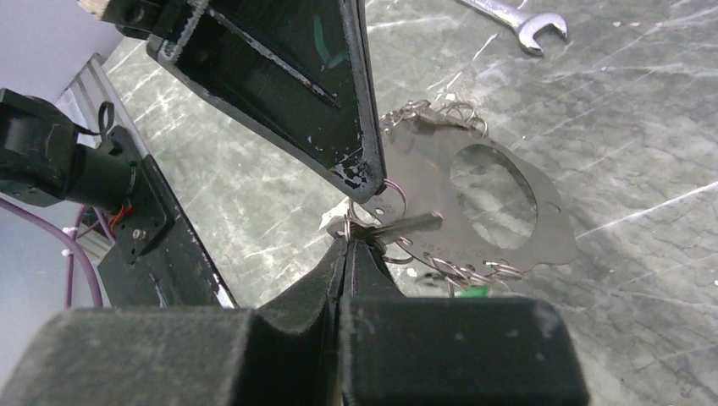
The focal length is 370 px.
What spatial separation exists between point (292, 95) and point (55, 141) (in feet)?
1.120

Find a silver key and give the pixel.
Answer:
(406, 225)

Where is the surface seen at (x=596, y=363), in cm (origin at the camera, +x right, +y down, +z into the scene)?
(13.1, 9.2, 20.7)

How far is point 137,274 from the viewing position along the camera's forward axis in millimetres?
388

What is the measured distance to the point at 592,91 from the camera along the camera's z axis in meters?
0.250

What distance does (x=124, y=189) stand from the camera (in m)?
0.410

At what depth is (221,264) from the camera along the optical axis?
0.349 m

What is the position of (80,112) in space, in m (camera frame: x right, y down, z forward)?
(-0.428, -0.133, 0.546)

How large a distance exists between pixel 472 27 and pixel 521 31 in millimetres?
42

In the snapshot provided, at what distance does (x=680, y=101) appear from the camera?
22.6 cm

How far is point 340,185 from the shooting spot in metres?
0.136

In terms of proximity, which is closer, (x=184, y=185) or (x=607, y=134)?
(x=607, y=134)

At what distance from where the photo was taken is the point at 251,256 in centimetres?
33.5

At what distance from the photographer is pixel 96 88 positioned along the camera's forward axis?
0.553 metres

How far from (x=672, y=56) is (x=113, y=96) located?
0.635 m

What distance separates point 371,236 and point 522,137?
0.550 feet

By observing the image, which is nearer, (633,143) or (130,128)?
(633,143)

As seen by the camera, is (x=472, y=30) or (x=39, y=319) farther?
(x=39, y=319)
